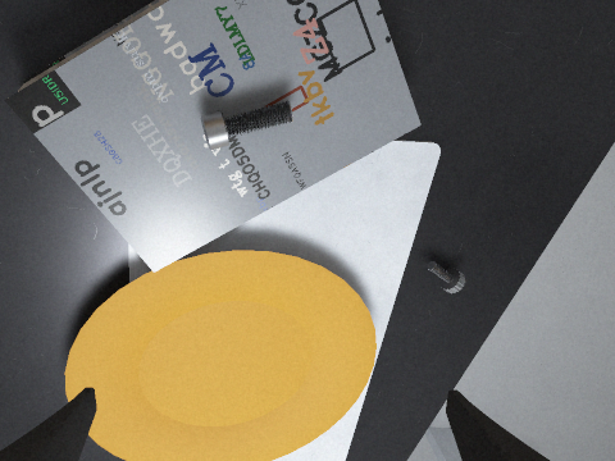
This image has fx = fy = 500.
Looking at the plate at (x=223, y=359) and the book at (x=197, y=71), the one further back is the plate.
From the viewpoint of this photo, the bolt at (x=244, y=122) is 10.3 inches away.
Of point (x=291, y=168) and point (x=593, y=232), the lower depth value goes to point (x=291, y=168).
